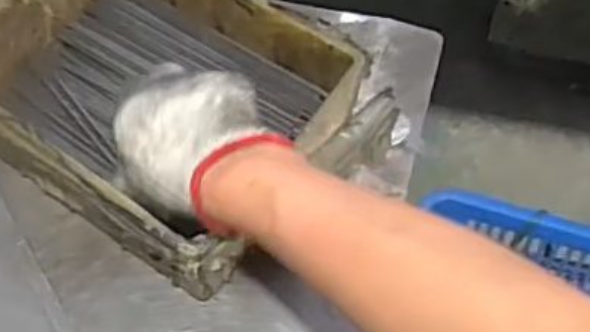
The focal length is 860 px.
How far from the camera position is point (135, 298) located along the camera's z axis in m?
0.522

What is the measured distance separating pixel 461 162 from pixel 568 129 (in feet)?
0.597

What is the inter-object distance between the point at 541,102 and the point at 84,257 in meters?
1.105

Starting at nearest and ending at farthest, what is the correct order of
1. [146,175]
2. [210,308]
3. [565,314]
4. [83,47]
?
1. [565,314]
2. [146,175]
3. [210,308]
4. [83,47]

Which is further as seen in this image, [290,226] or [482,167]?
[482,167]

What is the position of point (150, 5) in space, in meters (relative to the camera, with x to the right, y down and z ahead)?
(-0.106, -0.118, 0.623)

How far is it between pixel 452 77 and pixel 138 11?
0.965 m

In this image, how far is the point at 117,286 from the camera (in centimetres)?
52.6

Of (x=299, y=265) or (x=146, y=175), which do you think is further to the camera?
(x=146, y=175)

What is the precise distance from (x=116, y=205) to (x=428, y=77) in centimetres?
26.0

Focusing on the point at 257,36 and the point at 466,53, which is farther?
the point at 466,53

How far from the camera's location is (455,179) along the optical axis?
57.56 inches

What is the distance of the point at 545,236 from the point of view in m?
1.025

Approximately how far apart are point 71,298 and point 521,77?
114.5 cm

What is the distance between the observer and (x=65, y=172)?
49.2cm

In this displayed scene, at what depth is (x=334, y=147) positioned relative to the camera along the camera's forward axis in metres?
0.502

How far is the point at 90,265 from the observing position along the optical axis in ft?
1.752

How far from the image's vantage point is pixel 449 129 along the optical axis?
148.3 cm

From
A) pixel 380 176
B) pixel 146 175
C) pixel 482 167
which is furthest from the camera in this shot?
pixel 482 167

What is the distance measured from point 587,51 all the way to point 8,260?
1.216 m

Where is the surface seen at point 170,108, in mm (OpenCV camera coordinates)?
(-69, -32, 471)

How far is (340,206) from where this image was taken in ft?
1.287

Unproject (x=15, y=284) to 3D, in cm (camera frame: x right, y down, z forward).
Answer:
(-17.4, 7.4, 52.6)
